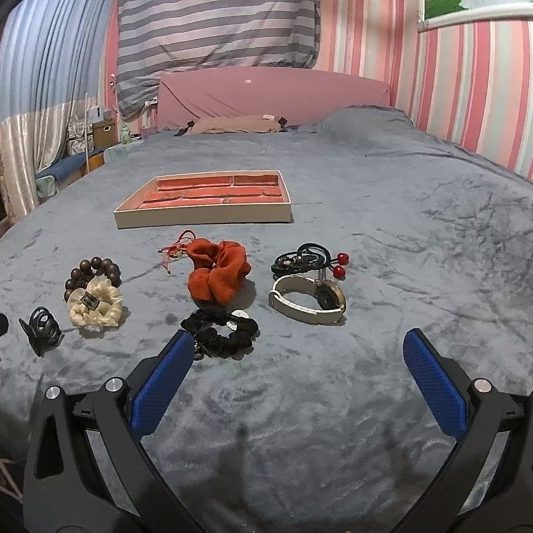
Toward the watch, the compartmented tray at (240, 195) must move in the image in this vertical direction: down.
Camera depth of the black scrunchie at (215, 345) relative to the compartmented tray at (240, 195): closer.
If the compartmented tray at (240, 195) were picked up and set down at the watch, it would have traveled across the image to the right.
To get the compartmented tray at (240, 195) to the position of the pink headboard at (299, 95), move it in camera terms 15.1 cm to the right, 118.6 cm up and 118.8 cm forward.
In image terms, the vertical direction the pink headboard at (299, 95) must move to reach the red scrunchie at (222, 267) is down.
